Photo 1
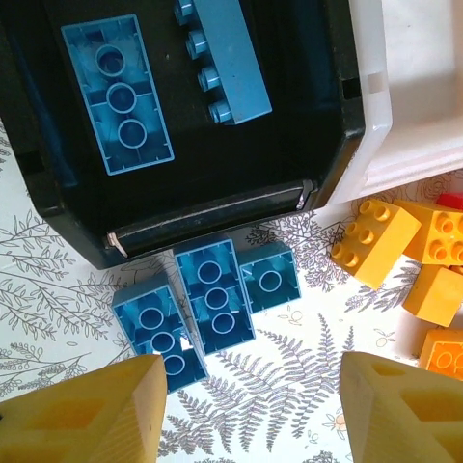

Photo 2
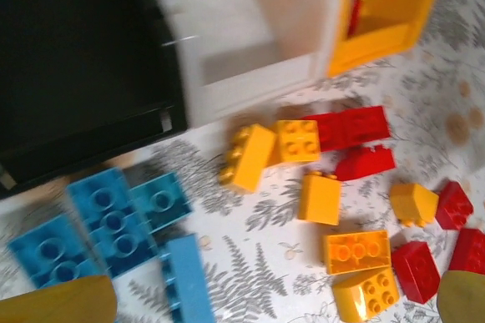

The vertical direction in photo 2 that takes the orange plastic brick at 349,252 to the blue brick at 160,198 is up.
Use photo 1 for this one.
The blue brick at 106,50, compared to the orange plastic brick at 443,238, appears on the left side in the image.
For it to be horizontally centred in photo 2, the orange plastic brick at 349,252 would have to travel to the left.
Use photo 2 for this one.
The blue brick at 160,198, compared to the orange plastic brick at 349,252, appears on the left side in the image.
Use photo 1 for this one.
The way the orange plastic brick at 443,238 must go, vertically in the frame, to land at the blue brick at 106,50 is up.
